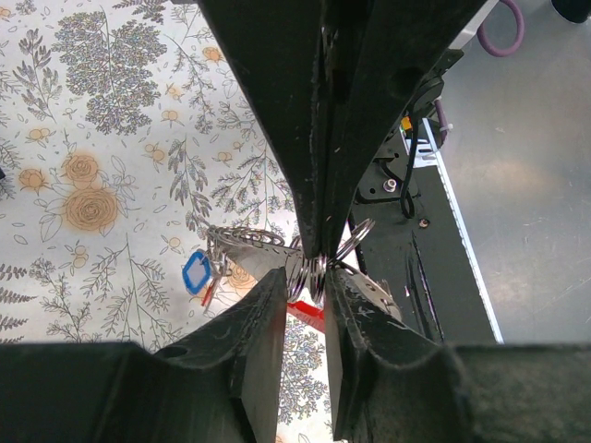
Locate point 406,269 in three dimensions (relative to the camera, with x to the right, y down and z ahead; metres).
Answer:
(0.112, 0.049, 0.394)

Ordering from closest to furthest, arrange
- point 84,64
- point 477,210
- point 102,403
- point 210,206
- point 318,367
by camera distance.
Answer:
point 102,403 → point 318,367 → point 210,206 → point 84,64 → point 477,210

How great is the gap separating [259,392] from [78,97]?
0.396 metres

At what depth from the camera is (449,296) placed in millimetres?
391

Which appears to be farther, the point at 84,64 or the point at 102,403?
the point at 84,64

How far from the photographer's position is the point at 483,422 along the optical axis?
0.094 feet

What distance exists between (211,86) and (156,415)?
427 millimetres

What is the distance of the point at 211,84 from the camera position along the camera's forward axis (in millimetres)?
426

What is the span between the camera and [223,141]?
404mm

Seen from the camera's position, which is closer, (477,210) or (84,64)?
(84,64)

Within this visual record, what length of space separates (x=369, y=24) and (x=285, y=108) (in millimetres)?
27

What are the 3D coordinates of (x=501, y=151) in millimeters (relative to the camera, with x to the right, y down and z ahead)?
(256, -87, 482)

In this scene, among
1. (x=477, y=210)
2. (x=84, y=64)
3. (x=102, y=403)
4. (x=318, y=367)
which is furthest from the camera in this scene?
(x=477, y=210)

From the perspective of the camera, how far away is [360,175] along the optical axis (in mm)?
107

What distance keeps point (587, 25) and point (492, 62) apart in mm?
238

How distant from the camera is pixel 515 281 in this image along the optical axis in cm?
41.7

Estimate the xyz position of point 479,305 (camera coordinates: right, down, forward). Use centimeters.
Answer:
(18.7, 8.6, 39.5)

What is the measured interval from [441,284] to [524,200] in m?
0.167

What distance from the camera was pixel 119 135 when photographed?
0.382m

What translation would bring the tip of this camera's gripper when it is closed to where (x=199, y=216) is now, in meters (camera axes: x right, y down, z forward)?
(-0.092, -0.025, 0.221)

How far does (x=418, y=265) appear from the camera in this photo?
0.399 m

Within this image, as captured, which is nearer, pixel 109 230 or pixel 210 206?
pixel 109 230

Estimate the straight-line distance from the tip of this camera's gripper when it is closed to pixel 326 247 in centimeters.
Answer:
2.0

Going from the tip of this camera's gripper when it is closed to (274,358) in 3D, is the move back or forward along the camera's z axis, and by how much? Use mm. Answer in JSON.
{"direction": "back", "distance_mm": 39}

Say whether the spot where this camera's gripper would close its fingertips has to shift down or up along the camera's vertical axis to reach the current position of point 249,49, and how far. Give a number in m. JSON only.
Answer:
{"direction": "up", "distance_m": 0.052}

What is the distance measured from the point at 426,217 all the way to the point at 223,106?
24.5 centimetres

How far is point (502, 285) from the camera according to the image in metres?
0.412
